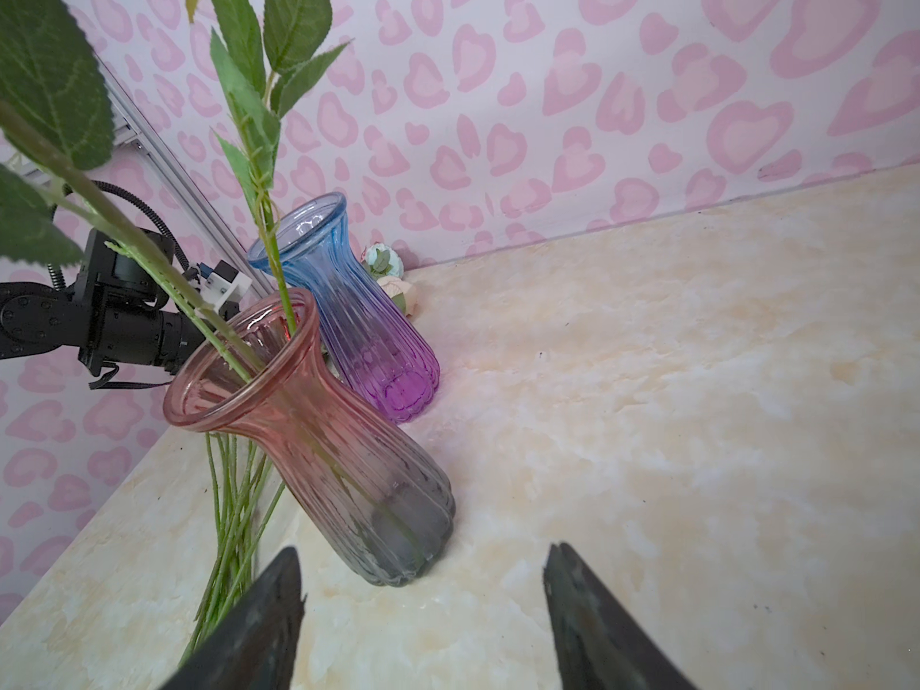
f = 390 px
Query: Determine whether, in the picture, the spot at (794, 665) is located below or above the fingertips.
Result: below
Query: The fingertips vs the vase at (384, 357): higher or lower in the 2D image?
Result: lower
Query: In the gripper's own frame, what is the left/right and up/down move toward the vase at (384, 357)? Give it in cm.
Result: left by 4.0, down by 10.1
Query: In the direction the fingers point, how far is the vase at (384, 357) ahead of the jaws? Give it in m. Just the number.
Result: 0.291
